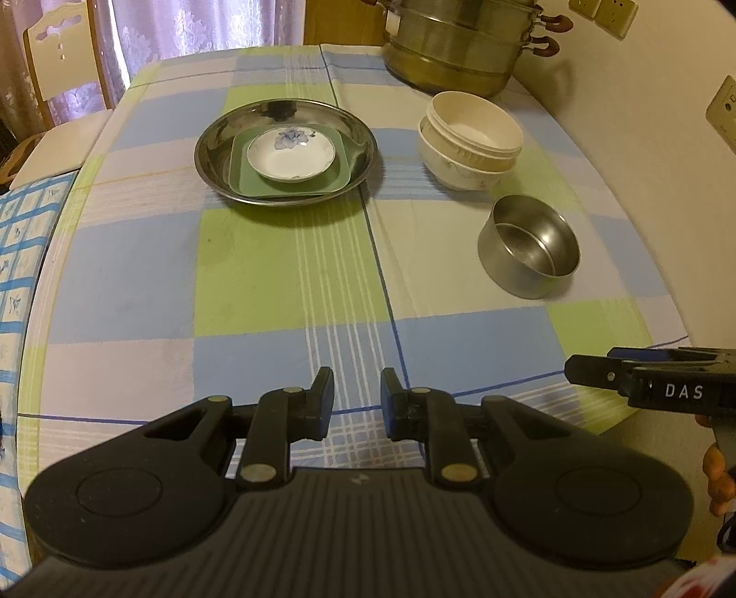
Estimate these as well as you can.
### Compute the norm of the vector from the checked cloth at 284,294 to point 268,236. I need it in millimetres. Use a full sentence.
The estimated distance from point 268,236 to the checked cloth at 284,294 is 70 mm.

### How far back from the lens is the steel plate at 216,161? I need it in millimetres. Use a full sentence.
From the lens, the steel plate at 216,161 is about 357 mm away.

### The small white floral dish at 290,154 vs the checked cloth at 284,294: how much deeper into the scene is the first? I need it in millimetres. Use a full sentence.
The offset in depth of the small white floral dish at 290,154 relative to the checked cloth at 284,294 is 90 mm.

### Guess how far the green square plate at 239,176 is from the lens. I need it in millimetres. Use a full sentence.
From where the picture was taken, the green square plate at 239,176 is about 368 mm away.

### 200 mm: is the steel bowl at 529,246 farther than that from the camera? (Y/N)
Y

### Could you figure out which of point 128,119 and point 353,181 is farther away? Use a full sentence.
Given point 128,119 and point 353,181, the farther one from the lens is point 128,119.

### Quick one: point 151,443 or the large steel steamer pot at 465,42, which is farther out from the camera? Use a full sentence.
Between the large steel steamer pot at 465,42 and point 151,443, the one lying at greater depth is the large steel steamer pot at 465,42.

